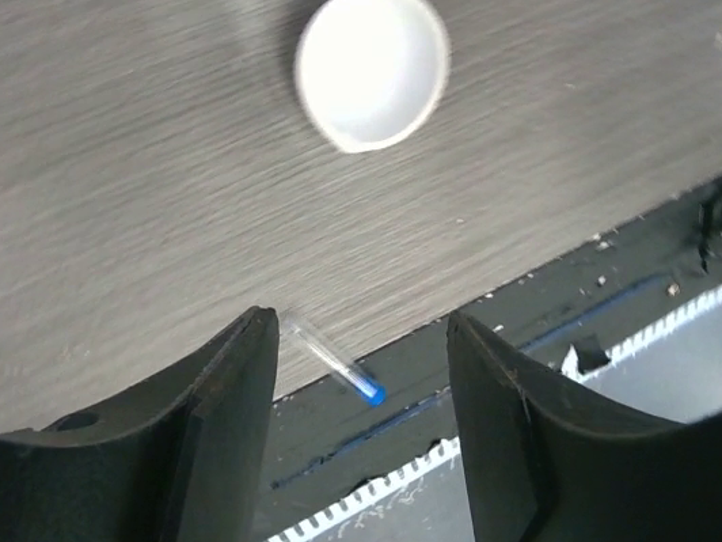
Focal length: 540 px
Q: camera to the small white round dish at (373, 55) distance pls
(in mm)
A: 224 mm
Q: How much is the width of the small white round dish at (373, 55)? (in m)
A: 0.067 m
